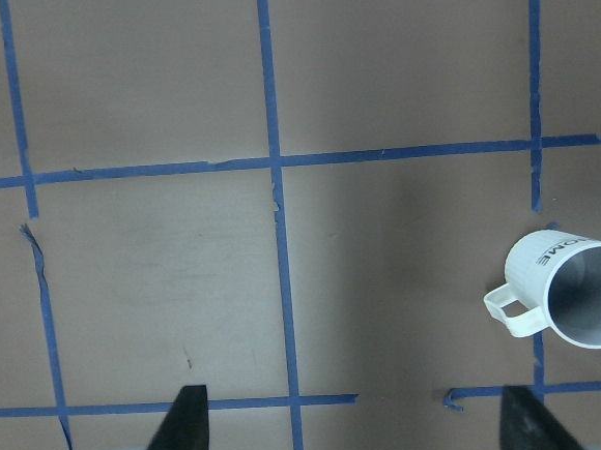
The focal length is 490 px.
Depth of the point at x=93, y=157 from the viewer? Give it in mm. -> It's 467 mm away.
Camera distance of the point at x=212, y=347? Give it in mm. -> Roughly 488 mm from the viewpoint.
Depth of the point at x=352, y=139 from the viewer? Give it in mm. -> Somewhere near 447 mm.
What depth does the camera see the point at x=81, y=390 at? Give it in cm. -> Somewhere near 50.4 cm.
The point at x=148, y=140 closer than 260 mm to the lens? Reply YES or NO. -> NO.
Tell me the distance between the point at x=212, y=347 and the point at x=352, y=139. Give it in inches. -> 9.7 in
